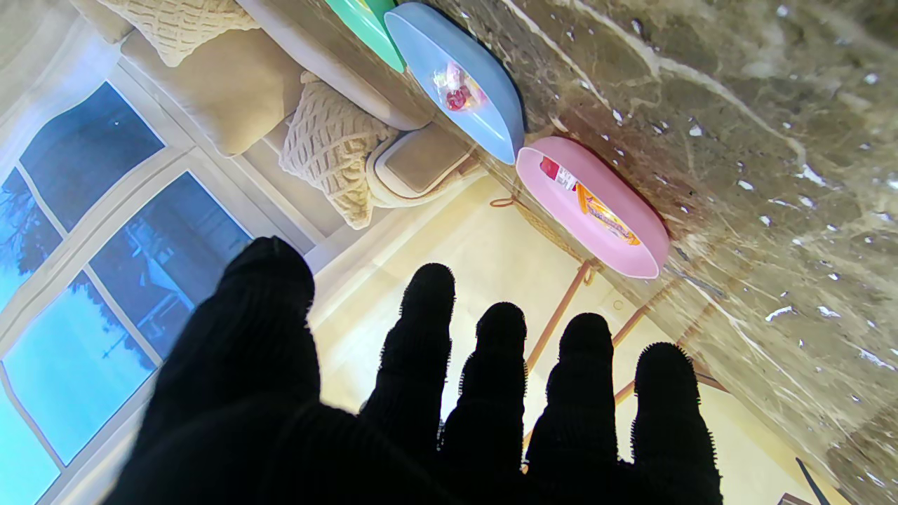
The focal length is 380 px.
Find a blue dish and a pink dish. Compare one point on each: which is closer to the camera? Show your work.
Blue dish: pixel (435, 44), depth ≈ 24.5 cm
Pink dish: pixel (637, 260), depth ≈ 29.8 cm
Compare the depths: 24.5 < 29.8
Closer: blue dish
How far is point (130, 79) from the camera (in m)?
0.633
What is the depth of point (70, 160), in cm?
60.3
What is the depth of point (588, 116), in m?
0.211
